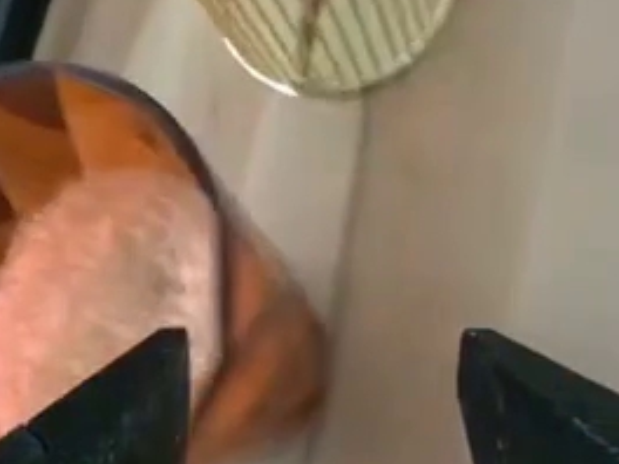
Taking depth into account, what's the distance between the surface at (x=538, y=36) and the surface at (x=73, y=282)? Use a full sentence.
The surface at (x=538, y=36) and the surface at (x=73, y=282) are 15.2 cm apart.
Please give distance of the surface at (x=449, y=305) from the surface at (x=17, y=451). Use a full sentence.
Measured point to point, the surface at (x=449, y=305) and the surface at (x=17, y=451) are 16.3 cm apart.
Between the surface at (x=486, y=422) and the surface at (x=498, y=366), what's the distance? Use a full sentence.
The surface at (x=486, y=422) and the surface at (x=498, y=366) are 0.8 cm apart.
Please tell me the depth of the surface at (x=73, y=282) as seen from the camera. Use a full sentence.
The camera is separated from the surface at (x=73, y=282) by 15.7 cm.
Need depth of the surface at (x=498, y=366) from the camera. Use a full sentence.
The surface at (x=498, y=366) appears at a camera distance of 9.3 cm.
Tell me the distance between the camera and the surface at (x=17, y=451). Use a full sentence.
Measured from the camera, the surface at (x=17, y=451) is 6.7 cm away.
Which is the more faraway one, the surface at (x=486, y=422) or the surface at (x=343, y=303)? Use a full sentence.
Between the surface at (x=486, y=422) and the surface at (x=343, y=303), the greater distance from the camera belongs to the surface at (x=343, y=303).
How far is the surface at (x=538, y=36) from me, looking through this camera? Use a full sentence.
The range from the camera to the surface at (x=538, y=36) is 22.7 cm.
